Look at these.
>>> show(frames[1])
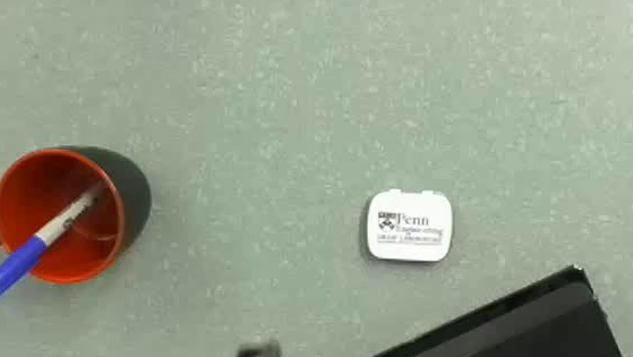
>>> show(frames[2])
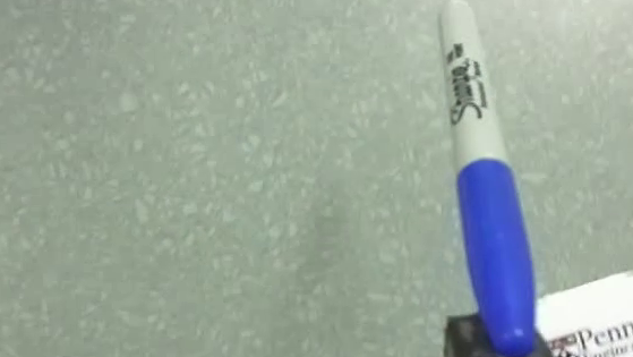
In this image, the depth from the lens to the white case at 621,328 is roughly 31 cm.
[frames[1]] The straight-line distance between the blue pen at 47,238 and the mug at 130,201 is 6 cm.
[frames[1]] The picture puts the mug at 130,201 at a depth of 56 cm.
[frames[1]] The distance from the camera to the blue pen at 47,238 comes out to 55 cm.
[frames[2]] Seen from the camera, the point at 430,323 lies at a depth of 33 cm.
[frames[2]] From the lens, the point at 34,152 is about 34 cm away.
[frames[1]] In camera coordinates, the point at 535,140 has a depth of 58 cm.
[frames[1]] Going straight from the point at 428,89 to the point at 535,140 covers 8 cm.
